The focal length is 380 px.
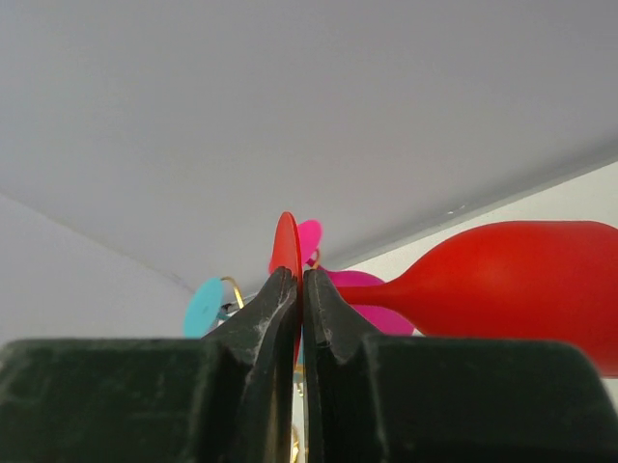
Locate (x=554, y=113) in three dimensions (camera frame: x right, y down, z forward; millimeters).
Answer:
(356, -165, 537)

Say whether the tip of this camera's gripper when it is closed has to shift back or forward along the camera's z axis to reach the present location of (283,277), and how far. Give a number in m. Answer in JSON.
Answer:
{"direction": "back", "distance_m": 0.021}

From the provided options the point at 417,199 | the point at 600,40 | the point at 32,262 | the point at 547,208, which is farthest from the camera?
the point at 32,262

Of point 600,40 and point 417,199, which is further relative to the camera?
point 417,199

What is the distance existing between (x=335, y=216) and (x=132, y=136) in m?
0.394

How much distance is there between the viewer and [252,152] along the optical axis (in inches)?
25.36

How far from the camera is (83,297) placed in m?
0.822

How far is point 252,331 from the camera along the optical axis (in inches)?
3.27

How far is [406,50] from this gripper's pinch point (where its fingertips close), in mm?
440

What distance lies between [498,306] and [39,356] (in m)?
0.137

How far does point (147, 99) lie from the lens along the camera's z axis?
0.577 metres

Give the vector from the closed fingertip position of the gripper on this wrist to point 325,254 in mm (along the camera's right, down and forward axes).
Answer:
(46, 39, 710)

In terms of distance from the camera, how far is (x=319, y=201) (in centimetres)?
72.6

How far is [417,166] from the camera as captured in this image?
0.638m

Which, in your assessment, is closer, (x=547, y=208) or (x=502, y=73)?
(x=502, y=73)

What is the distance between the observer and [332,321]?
0.090 metres

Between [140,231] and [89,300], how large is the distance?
0.611 ft

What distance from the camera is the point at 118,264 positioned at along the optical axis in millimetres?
909

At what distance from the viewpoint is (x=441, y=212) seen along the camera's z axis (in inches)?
28.38

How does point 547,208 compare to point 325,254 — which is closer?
point 547,208

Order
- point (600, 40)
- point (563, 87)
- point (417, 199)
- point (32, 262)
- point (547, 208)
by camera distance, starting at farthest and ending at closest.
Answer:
point (32, 262)
point (417, 199)
point (547, 208)
point (563, 87)
point (600, 40)

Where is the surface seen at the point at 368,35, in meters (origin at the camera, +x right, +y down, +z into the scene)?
(0.078, -0.245, 0.476)

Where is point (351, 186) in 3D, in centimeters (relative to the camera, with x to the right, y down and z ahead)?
(8.1, -7.6, 68.9)

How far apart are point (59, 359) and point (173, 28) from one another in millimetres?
552

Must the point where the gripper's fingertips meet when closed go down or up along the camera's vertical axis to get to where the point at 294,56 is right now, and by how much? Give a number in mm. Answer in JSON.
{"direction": "up", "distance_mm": 250}

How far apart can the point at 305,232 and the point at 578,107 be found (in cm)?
43.9

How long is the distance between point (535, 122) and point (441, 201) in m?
0.202
